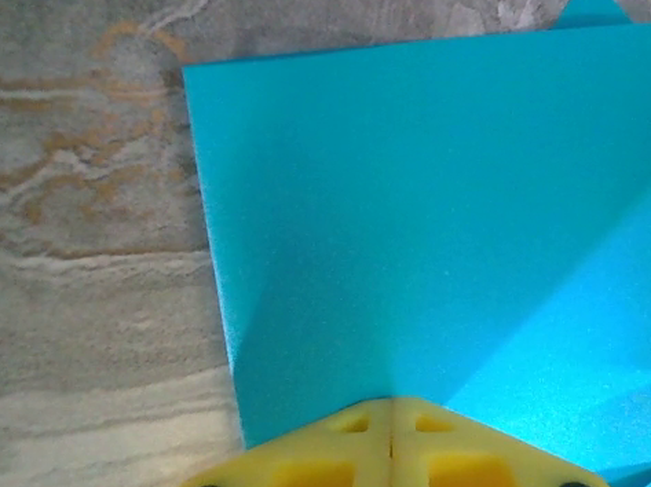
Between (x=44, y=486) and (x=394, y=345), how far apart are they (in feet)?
0.156

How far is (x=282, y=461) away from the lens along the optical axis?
0.072 m

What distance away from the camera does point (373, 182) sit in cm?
7.4

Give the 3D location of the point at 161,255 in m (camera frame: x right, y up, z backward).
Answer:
(-0.018, -0.001, -0.063)

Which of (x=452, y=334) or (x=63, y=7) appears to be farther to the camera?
(x=452, y=334)

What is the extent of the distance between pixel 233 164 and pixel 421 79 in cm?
2.9

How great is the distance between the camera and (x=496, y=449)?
7.0 cm

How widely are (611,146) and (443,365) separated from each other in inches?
2.02

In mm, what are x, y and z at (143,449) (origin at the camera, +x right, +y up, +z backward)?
(-22, -25, -70)

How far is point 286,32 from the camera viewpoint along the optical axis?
63 mm

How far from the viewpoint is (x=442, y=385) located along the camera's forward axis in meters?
0.090

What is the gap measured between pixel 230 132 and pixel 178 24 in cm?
1.2

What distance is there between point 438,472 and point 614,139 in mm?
67

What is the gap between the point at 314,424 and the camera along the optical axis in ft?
0.267

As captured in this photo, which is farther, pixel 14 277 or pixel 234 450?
pixel 234 450

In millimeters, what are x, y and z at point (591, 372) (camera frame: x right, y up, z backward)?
(53, -26, -103)

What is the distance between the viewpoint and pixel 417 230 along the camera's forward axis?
80mm

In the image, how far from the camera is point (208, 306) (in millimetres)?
69

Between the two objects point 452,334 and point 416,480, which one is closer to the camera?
point 416,480

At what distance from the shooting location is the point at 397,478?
0.214ft
